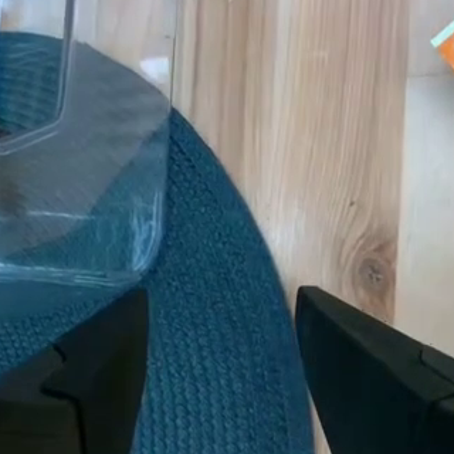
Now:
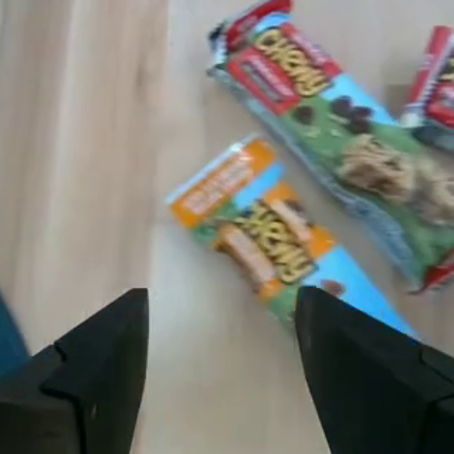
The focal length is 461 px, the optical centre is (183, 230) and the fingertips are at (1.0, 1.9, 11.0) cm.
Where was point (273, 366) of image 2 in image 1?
out of view
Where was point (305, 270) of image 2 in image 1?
out of view
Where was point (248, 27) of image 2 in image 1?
out of view
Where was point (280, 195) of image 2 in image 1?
out of view
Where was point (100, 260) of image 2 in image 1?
[338, 127]
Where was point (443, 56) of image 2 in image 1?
out of view
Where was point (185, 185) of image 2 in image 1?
out of view
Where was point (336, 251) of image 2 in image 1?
out of view
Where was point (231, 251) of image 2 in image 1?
out of view
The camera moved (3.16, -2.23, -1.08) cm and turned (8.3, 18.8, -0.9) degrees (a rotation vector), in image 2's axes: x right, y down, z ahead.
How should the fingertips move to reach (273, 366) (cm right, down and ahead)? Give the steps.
In image 1: out of view, so can't triangulate
Depth ≈ 16.1 cm
Right of the camera = (x − centre x) × depth ÷ focal length = (273 − 183) × 16.1 ÷ 461 = 3.1 cm
Down from the camera = (y − centre y) × depth ÷ focal length = (366 − 230) × 16.1 ÷ 461 = 4.7 cm
From the fingertips = (right, down, depth) − fingertips = (3.1, 4.7, 16.1) − (1.0, 1.9, 11.0) = (2.1, 2.8, 5.1) cm
Between the fingers? no
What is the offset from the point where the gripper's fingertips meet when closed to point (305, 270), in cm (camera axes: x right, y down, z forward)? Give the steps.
In image 1: out of view, so can't triangulate
Depth ≈ 15.1 cm
Right of the camera = (x − centre x) × depth ÷ focal length = (305 − 183) × 15.1 ÷ 461 = 4.0 cm
Down from the camera = (y − centre y) × depth ÷ focal length = (270 − 230) × 15.1 ÷ 461 = 1.3 cm
From the fingertips = (right, down, depth) − fingertips = (4.0, 1.3, 15.1) − (1.0, 1.9, 11.0) = (3.0, -0.6, 4.1) cm
Between the fingers? no
